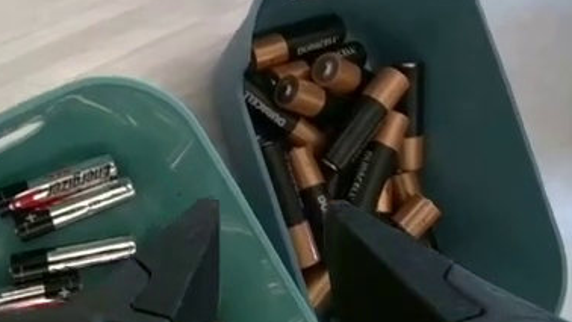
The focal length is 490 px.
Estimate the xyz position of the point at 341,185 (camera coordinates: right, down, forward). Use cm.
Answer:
(2.1, 0.9, 20.3)

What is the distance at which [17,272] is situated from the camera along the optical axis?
14.8 cm

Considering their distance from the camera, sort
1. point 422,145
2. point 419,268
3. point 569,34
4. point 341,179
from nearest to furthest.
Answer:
1. point 419,268
2. point 341,179
3. point 422,145
4. point 569,34

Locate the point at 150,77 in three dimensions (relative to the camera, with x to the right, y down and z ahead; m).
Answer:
(-0.055, -0.034, 0.193)

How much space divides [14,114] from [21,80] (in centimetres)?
6.8

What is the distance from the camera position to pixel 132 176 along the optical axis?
17.3 cm

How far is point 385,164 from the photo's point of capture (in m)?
0.210

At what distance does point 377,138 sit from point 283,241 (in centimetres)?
6.6

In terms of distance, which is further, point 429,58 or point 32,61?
point 429,58

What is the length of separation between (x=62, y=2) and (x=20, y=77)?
0.035 metres

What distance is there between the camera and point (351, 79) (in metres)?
0.203

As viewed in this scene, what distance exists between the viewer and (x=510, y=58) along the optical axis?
0.300 metres

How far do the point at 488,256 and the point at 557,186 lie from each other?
11.3cm

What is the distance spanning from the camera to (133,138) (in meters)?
0.153

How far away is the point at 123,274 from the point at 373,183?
0.150 metres

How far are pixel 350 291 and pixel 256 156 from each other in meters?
0.083

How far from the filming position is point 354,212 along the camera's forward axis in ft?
0.327

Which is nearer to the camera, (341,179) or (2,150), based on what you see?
(2,150)

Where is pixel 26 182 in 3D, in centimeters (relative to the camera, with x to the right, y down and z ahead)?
(-8.7, 0.7, 15.4)

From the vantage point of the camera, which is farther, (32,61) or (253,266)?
(32,61)

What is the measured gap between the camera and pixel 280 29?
203mm

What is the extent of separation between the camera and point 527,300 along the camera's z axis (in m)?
0.212

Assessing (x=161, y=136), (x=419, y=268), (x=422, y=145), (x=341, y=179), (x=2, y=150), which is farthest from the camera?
(x=422, y=145)
